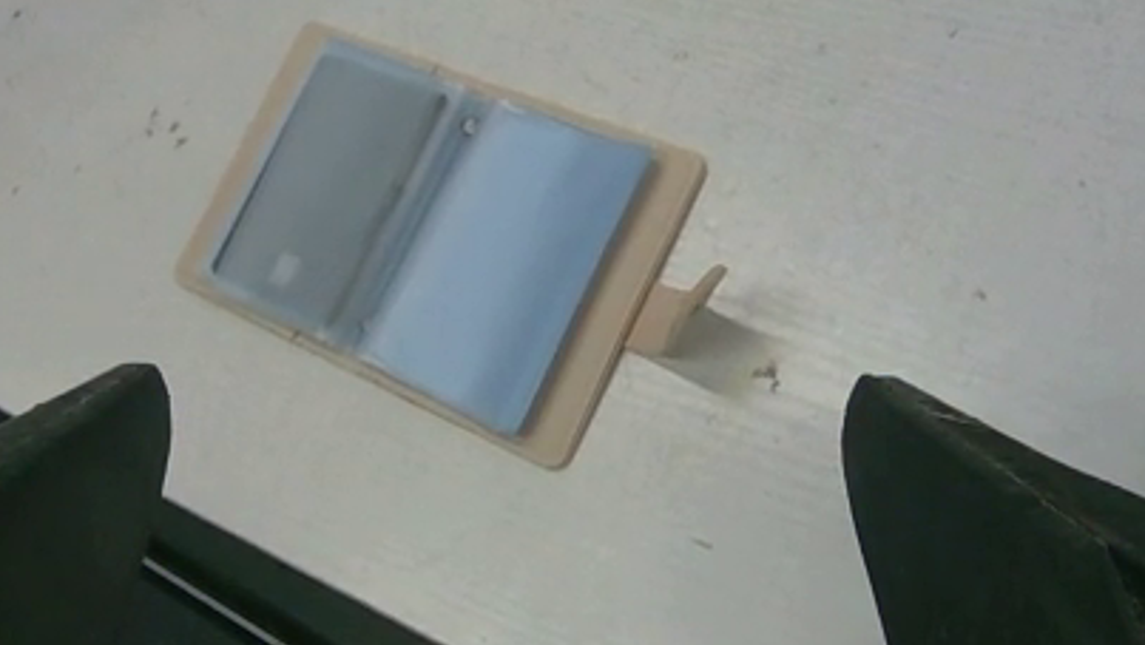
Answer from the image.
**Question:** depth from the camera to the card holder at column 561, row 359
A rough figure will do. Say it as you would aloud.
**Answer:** thirty-four centimetres

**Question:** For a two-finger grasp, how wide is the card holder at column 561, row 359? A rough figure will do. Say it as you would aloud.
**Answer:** ten centimetres

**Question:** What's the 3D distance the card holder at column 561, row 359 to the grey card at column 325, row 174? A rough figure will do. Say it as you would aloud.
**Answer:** eleven centimetres

